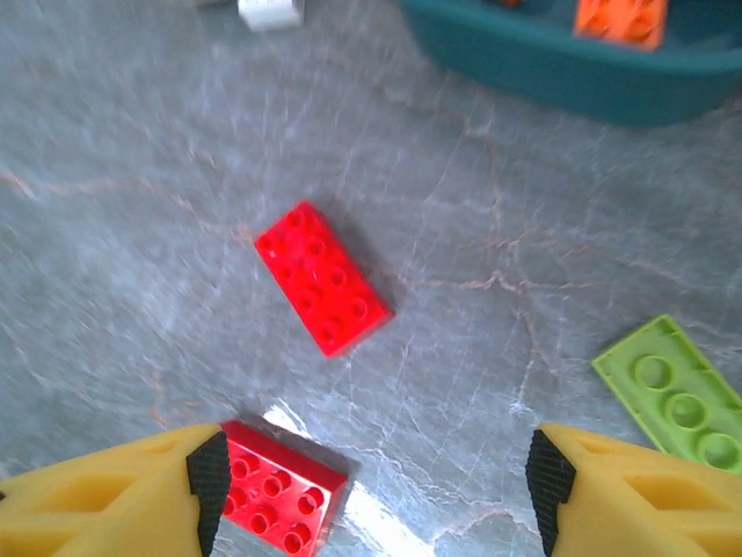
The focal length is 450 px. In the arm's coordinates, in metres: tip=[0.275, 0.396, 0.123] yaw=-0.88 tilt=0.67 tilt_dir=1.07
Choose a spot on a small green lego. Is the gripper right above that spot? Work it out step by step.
Small green lego: at (684, 405)
Where the gripper would land: (445, 395)
Error right in the image ≈ 0.086 m
Error up in the image ≈ -0.001 m
Image right, in the arm's axes = (cos(yaw), sin(yaw)) = (cos(-0.88), sin(-0.88)) = (0.637, -0.771)
Image up, in the arm's axes = (-sin(yaw), cos(yaw)) = (0.771, 0.637)
Move = error right · image right + error up · image up = 0.086 · (0.637, -0.771) + (-0.001) · (0.771, 0.637) = (0.054, -0.067) m
Target = tip + move = (0.275, 0.396) + (0.054, -0.067) = (0.329, 0.329) m
Length of the move = √(0.054² + (-0.067)²) = 0.086 m
Lined up (within 0.02 m)? 0.086 ≥ 0.02, so no
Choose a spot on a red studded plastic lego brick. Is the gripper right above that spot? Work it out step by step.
Red studded plastic lego brick: at (339, 306)
Where the gripper would land: (445, 395)
Error right in the image ≈ -0.040 m
Error up in the image ≈ 0.036 m
Image right, in the arm's axes = (cos(yaw), sin(yaw)) = (cos(-0.88), sin(-0.88)) = (0.637, -0.771)
Image up, in the arm's axes = (-sin(yaw), cos(yaw)) = (0.771, 0.637)
Move = error right · image right + error up · image up = -0.040 · (0.637, -0.771) + 0.036 · (0.771, 0.637) = (0.002, 0.054) m
Target = tip + move = (0.275, 0.396) + (0.002, 0.054) = (0.277, 0.450) m
Length of the move = √(0.002² + 0.054²) = 0.054 m
Lined up (within 0.02 m)? 0.054 ≥ 0.02, so no
